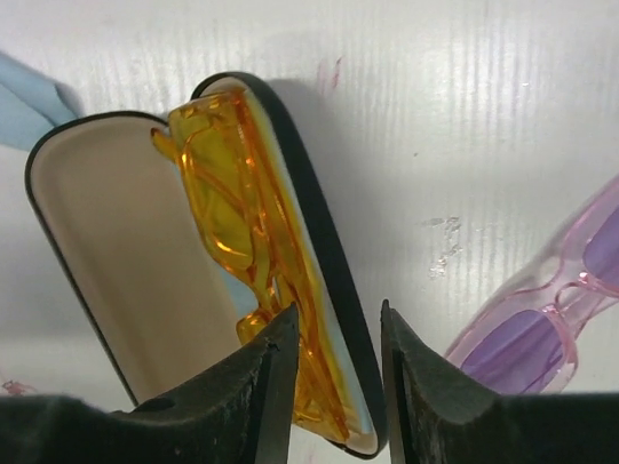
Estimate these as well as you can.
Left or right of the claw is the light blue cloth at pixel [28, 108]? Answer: Left
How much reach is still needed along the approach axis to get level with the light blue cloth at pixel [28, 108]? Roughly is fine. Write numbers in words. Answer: Eight centimetres
